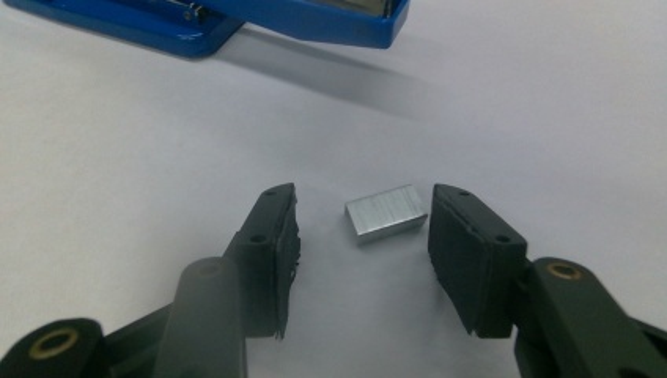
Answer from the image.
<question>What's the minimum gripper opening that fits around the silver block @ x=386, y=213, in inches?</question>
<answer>0.5 inches</answer>
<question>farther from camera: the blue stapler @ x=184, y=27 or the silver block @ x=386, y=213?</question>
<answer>The blue stapler</answer>
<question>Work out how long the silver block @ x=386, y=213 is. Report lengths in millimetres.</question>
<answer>23 millimetres</answer>
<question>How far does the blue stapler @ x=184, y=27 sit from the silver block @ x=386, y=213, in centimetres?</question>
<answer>12.5 centimetres</answer>
